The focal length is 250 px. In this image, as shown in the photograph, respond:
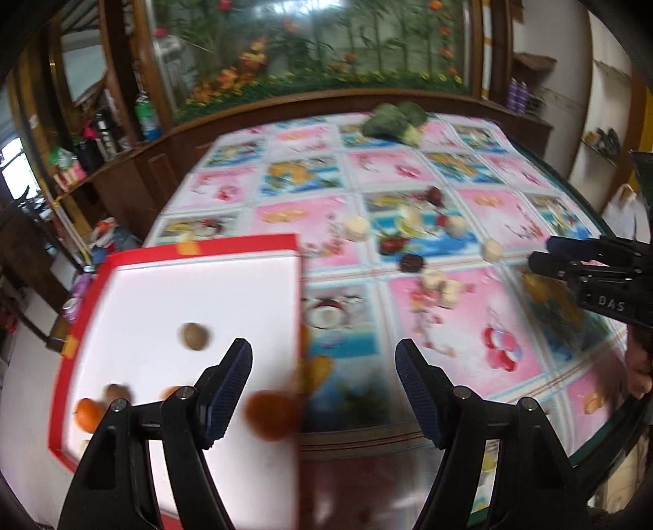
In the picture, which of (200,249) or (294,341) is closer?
(294,341)

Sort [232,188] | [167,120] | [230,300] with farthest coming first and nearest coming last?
[167,120] → [232,188] → [230,300]

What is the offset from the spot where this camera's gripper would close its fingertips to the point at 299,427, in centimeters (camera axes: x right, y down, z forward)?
(-1.7, 7.2, 2.3)

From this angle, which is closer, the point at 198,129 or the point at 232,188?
the point at 232,188

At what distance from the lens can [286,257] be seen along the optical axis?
0.844 feet

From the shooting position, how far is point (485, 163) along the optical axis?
1.275ft

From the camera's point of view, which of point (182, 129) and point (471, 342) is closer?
point (471, 342)

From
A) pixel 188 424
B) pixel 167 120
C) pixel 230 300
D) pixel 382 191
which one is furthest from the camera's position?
pixel 167 120

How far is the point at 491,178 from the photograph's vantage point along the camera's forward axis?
0.349 m

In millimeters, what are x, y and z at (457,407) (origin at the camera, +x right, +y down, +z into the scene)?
(42, 42, 64)

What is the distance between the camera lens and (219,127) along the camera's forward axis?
1.091m

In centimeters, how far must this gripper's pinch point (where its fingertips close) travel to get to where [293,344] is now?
7.1

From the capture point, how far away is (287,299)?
224 millimetres

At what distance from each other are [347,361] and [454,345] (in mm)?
89

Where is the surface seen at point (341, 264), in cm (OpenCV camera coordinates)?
(1.7, -1.1, 25.0)

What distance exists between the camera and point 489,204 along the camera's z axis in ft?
0.976

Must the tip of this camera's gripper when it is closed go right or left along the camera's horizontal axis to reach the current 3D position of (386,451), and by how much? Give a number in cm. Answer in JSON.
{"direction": "right", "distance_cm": 4.2}

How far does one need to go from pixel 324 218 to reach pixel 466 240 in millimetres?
172

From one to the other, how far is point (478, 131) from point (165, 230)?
72.3cm

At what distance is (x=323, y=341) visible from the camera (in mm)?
198

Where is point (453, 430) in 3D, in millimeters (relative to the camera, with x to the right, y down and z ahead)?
(39, 47, 58)

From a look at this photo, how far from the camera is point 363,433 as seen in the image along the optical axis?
147mm

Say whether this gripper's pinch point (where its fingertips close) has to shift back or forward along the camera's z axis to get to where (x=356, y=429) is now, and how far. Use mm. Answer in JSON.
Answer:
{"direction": "forward", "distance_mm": 19}

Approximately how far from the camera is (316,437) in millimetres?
148

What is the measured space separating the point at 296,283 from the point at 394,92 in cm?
130.3

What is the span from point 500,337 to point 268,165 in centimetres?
43.7

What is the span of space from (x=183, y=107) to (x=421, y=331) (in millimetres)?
1561
